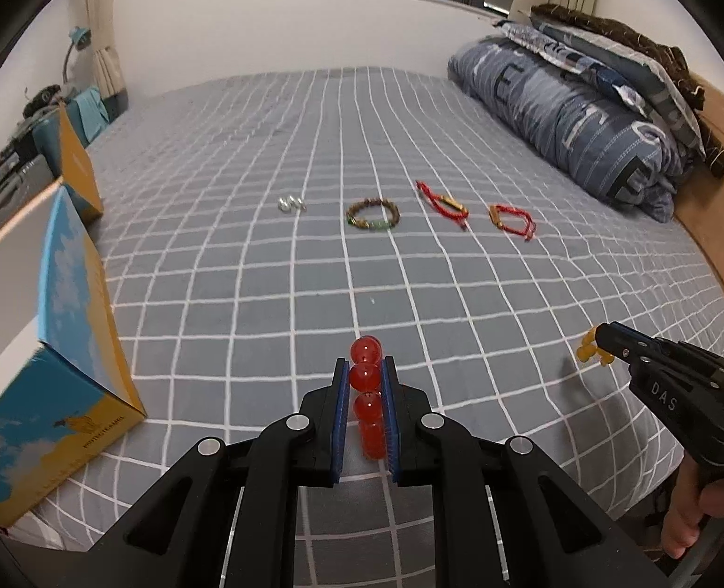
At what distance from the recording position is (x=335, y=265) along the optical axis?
26.3 cm

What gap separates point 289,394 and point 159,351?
0.400 ft

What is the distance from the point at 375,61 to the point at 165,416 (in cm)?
124.0

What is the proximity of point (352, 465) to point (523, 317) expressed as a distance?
0.20 m

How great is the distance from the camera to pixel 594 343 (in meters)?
0.16

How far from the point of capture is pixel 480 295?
0.25 meters

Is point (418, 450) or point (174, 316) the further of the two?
point (174, 316)

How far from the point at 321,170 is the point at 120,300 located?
0.32m

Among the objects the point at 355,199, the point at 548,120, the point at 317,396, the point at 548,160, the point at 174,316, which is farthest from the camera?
the point at 548,160

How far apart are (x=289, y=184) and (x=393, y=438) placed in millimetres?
366

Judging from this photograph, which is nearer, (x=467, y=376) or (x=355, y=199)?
(x=467, y=376)

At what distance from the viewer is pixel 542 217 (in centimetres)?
35.6

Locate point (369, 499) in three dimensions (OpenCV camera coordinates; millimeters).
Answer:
(5, 120, 138)

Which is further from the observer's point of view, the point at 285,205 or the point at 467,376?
the point at 285,205

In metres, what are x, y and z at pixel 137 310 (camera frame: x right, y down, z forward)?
(-0.214, 0.014, 0.214)

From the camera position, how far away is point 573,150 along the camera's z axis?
1.528ft

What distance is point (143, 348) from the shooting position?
0.19 metres

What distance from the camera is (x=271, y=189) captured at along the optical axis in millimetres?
357

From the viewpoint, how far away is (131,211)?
0.32 meters

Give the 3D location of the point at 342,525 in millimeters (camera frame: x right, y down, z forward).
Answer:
(-12, 133, 126)

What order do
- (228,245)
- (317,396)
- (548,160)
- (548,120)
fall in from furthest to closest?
(548,160) → (548,120) → (228,245) → (317,396)

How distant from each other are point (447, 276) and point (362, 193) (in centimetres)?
16.5

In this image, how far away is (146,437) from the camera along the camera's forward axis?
0.482ft
